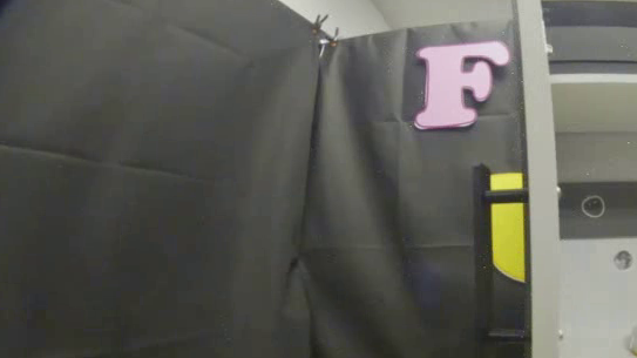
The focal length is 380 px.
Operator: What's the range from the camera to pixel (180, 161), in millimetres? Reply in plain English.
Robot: The distance from the camera to pixel (180, 161) is 877mm.
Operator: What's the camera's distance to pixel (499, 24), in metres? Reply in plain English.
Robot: In this image, the depth of pixel (499, 24) is roughly 1.149m.
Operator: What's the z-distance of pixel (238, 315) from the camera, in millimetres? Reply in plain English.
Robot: Pixel (238, 315) is at a depth of 916mm.
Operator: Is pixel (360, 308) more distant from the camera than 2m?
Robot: no
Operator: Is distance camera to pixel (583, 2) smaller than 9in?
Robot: no
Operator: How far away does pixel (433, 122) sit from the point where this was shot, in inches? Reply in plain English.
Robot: The distance between the lens and pixel (433, 122) is 45.0in.
